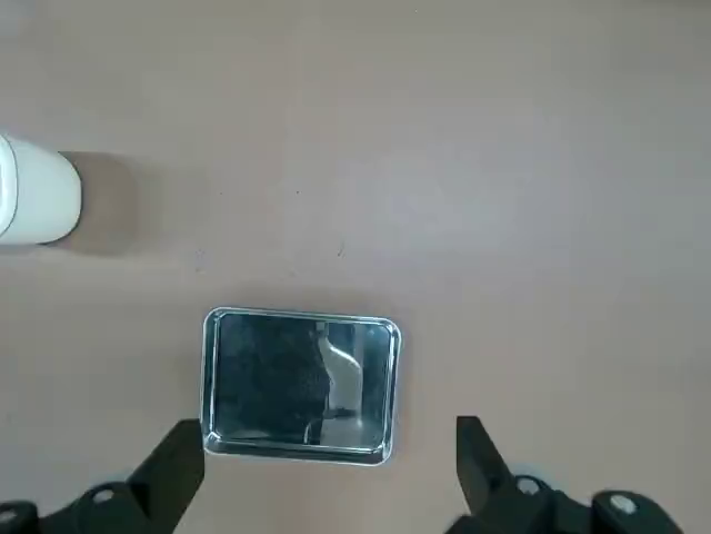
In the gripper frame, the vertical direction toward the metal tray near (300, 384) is down.
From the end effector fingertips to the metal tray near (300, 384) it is 17.6 in.
